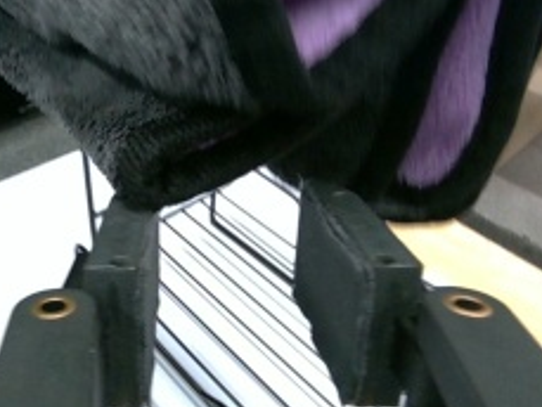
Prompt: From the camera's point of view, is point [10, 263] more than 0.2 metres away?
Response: yes

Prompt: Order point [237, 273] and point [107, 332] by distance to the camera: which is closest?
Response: point [107, 332]

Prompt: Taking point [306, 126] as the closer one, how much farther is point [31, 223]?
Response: 0.260 metres

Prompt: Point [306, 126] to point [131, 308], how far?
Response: 0.062 metres

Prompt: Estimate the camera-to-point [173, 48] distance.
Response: 0.100 metres

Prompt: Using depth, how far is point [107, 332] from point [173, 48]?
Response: 0.057 metres

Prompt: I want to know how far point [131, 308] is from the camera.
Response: 0.071 metres

